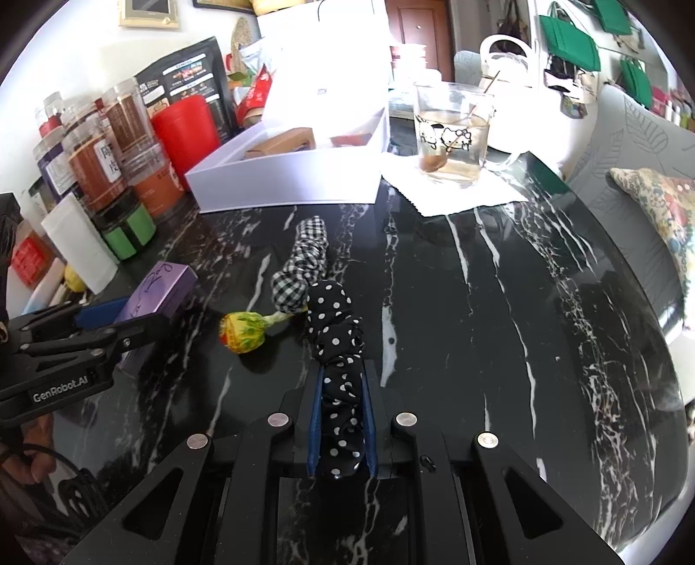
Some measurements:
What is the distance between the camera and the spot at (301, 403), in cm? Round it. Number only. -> 9
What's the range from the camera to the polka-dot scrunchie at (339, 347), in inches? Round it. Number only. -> 5
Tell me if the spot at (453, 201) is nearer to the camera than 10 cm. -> No.
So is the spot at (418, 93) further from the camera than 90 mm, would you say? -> Yes.
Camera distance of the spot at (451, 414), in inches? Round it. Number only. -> 5
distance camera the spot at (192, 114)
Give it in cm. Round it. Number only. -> 29
